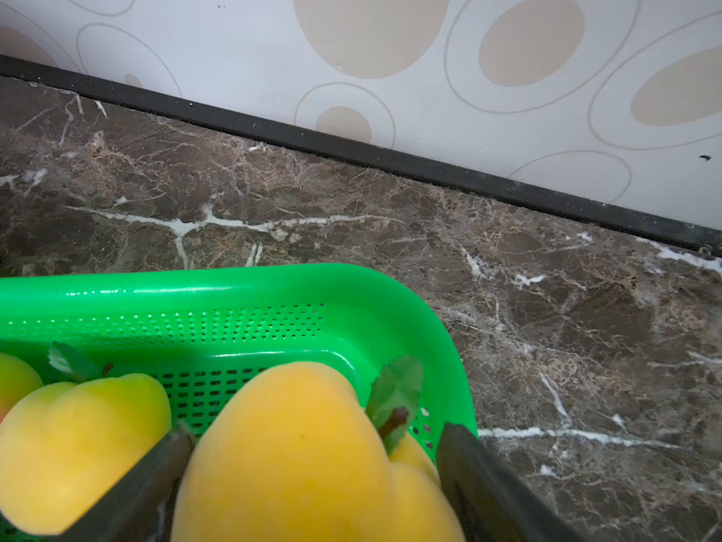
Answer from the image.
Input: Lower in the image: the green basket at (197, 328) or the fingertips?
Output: the fingertips
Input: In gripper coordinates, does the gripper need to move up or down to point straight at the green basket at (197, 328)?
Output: down
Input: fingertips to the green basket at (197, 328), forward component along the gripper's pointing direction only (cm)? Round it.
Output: 9cm
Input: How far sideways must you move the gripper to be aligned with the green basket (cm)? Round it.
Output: 8cm to the left
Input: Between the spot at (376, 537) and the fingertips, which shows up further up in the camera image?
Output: the fingertips
